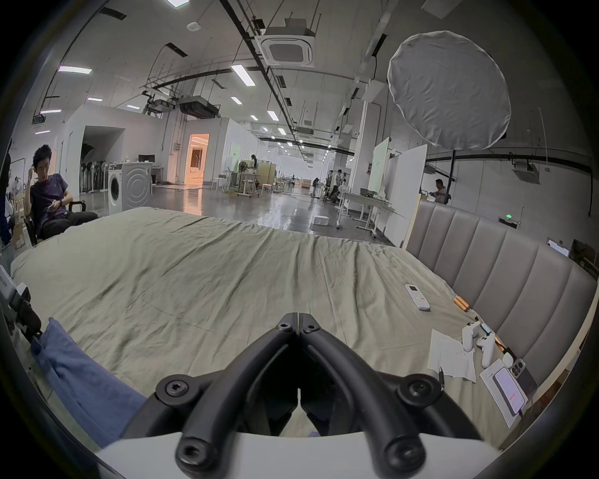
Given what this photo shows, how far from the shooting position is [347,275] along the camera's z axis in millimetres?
612

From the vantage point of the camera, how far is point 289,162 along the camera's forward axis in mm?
6884

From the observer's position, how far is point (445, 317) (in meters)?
0.410

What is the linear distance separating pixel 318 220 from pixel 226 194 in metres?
3.599

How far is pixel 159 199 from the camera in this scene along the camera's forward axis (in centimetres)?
368.7

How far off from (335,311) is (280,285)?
0.170 meters

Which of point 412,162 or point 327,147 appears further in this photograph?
point 327,147

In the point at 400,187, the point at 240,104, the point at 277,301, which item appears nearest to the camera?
the point at 277,301

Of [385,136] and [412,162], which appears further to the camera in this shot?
[385,136]

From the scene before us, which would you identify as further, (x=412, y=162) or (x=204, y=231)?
(x=412, y=162)

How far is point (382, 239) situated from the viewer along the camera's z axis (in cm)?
321.6

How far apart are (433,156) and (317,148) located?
19.870 feet

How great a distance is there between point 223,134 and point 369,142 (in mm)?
5547

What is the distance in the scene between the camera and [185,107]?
4.429 metres

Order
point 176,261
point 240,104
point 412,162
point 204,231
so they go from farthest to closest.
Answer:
point 240,104 > point 412,162 > point 204,231 > point 176,261

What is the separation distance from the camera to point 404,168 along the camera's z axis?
277.1 cm

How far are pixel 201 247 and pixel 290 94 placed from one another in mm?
8048

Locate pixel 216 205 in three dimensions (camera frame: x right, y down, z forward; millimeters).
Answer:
(-1934, -789, 3806)

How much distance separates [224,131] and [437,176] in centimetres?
1016.3

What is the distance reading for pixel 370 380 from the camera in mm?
44

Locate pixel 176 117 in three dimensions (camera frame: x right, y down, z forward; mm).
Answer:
(-4978, -4951, 4864)

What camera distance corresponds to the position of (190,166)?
6381mm

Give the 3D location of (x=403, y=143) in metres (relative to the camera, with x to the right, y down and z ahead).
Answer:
(3.978, -3.679, 5.372)
